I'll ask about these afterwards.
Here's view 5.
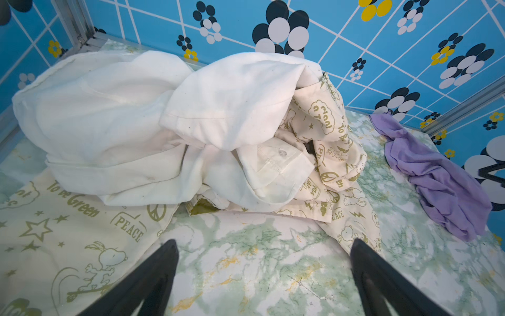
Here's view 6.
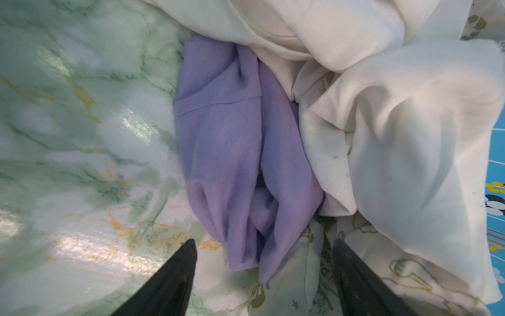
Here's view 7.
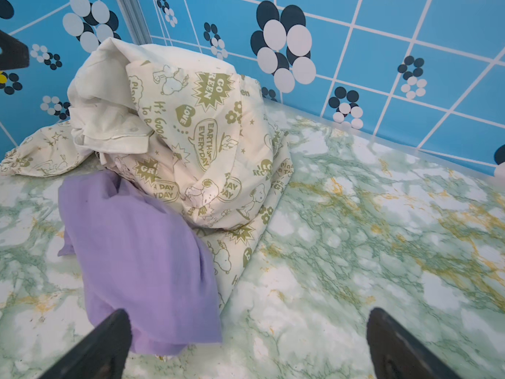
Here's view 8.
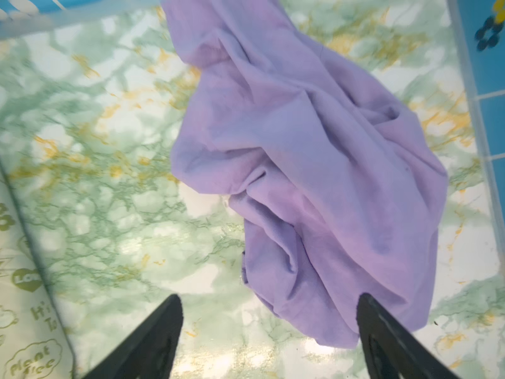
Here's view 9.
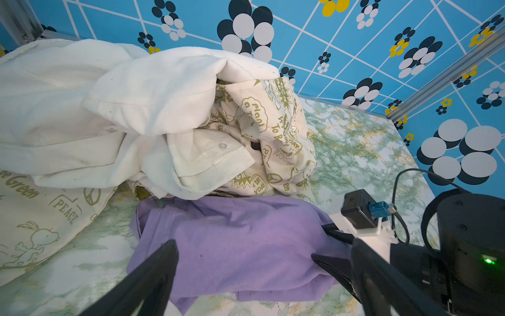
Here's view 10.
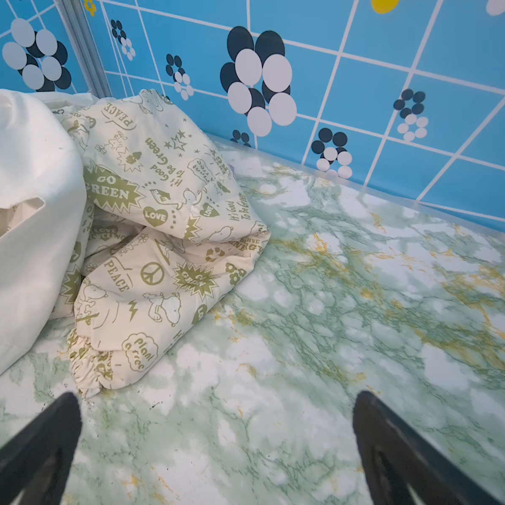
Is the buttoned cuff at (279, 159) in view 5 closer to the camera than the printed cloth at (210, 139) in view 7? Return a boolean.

True

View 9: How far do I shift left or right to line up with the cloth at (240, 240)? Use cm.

left: 2.8

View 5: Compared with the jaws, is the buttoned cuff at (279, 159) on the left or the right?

right

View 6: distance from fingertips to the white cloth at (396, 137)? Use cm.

9.7

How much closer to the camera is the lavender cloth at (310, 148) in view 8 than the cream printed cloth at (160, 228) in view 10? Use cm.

18.5

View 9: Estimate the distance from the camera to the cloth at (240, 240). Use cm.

26.2

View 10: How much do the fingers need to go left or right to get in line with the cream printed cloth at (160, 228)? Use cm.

left: 6.1

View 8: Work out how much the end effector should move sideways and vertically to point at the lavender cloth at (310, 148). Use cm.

right: 3.3, up: 3.8

